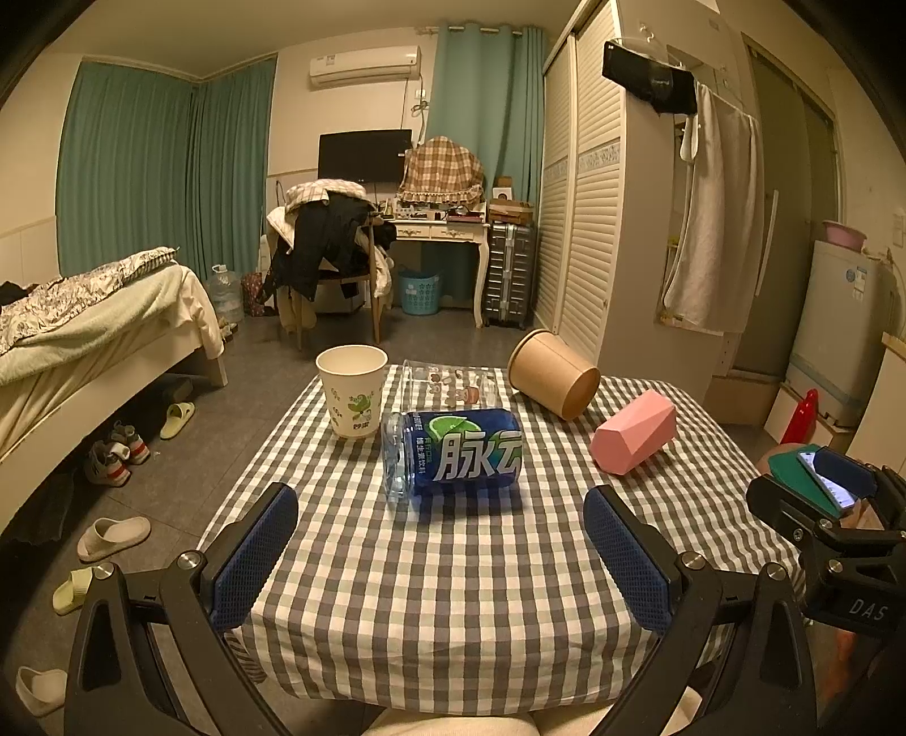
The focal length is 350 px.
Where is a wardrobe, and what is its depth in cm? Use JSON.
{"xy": [595, 199], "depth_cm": 130.4}
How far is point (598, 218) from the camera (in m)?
1.294
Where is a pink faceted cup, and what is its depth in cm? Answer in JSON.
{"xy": [635, 439], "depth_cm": 28.7}
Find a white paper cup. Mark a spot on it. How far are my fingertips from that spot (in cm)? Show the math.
Where the fingertips would meet: at (439, 478), depth: about 13.1 cm
White paper cup: at (353, 391), depth: about 32.0 cm
Ahead = object depth - fingertip depth = 32.0 - 13.1 = 18.9 cm
Right of the fingertips: about -8.1 cm
Down from the fingertips: about -3.1 cm
Straight-line distance = sqrt(ahead^2 + right^2 + down^2) = sqrt(18.9^2 + (-8.1)^2 + (-3.1)^2) = 20.8 cm
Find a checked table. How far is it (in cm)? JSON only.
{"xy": [453, 595], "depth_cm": 20.0}
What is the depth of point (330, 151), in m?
2.152
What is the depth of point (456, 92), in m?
1.920
